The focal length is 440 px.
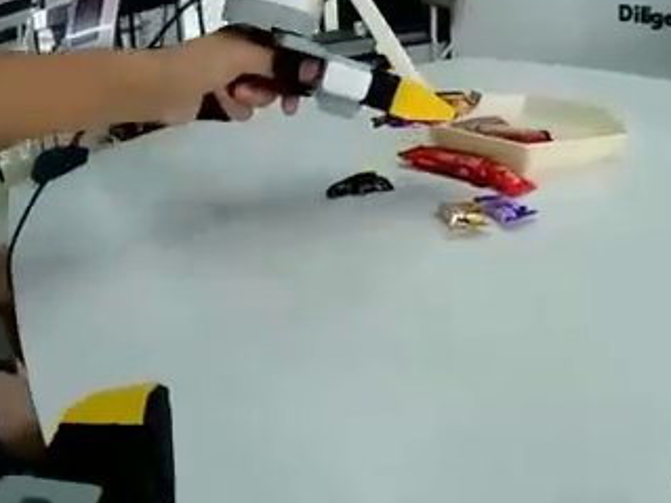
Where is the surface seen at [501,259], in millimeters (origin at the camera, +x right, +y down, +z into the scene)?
(98, 6, 250)

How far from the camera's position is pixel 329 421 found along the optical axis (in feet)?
0.555

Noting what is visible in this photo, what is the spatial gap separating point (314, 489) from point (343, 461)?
0.052 feet

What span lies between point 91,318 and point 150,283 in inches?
1.92

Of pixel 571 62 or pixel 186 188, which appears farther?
pixel 571 62

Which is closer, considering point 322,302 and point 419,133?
point 322,302

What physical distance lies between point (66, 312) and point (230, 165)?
0.882 ft

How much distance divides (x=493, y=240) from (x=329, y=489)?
18.9 cm

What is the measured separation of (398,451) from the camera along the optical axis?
0.152 m

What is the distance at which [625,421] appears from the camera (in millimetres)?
136

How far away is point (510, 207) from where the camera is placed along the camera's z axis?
0.287 m

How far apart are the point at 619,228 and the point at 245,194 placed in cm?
30.7

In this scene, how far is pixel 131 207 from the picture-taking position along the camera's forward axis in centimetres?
40.5

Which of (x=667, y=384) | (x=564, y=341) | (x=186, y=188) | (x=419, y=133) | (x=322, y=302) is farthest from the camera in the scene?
(x=419, y=133)

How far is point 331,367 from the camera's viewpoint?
0.197 metres

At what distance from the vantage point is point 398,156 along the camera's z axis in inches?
16.98

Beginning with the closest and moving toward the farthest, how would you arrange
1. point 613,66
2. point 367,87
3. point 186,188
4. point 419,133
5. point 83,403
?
point 83,403 → point 367,87 → point 186,188 → point 419,133 → point 613,66

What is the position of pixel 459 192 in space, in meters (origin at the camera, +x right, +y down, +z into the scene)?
(0.098, -0.046, 0.339)

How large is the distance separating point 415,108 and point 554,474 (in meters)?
0.232

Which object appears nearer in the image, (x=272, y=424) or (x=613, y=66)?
(x=272, y=424)

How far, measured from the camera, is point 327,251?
0.289 meters

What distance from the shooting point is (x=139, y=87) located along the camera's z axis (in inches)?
10.82

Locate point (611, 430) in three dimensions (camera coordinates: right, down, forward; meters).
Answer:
(0.099, 0.072, 0.135)
